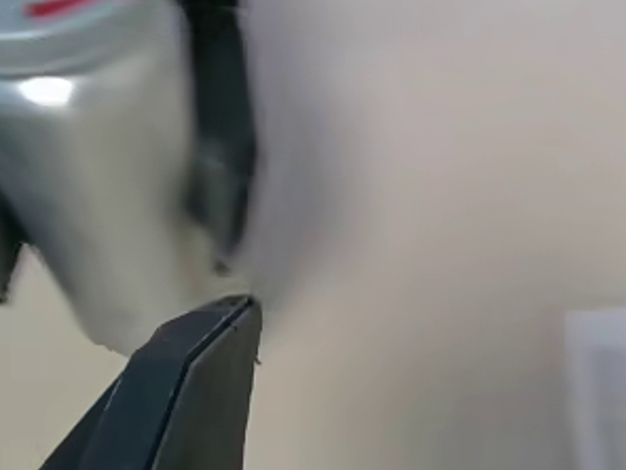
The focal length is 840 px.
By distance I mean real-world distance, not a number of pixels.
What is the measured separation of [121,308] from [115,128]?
0.066m

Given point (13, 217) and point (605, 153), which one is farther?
point (605, 153)

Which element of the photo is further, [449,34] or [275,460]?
[449,34]

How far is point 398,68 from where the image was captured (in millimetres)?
416

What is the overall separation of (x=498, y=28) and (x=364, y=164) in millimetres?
118

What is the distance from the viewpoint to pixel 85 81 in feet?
0.601

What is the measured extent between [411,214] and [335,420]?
0.101 meters

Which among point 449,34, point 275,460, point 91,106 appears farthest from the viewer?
point 449,34

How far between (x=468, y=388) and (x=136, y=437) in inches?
8.55

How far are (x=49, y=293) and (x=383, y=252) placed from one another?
132mm

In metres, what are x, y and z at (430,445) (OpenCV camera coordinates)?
(0.040, 0.071, 0.280)

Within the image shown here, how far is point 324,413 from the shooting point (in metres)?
0.294

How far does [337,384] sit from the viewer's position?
301mm

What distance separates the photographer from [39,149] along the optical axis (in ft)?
0.631

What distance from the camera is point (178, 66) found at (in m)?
0.203

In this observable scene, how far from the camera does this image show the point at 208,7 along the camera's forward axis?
9.26 inches

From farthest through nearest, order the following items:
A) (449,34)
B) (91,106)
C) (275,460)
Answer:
1. (449,34)
2. (275,460)
3. (91,106)

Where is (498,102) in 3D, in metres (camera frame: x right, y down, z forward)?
(0.087, -0.063, 0.391)

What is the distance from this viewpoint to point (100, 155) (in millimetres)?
199

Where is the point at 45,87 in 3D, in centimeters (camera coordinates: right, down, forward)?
(-5.3, -3.0, 18.0)

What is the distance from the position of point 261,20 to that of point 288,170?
11.8 cm

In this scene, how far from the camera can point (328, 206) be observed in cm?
36.1

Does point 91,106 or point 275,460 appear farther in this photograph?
point 275,460
